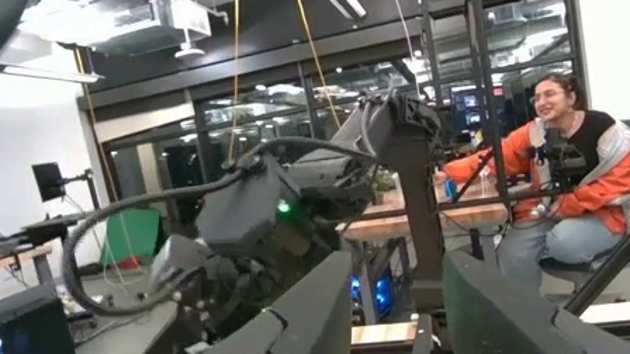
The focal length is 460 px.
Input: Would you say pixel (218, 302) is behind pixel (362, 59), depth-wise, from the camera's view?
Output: No.
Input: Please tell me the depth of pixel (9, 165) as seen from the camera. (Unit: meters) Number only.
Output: 4.56
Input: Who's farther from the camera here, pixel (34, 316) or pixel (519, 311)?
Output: pixel (34, 316)
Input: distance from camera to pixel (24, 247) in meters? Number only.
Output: 3.48
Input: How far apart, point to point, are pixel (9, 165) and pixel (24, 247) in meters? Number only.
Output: 1.47
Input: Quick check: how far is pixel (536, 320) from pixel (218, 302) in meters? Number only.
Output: 0.34
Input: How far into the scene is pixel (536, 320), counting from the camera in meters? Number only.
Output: 0.07
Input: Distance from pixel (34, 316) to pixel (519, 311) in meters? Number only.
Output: 3.77
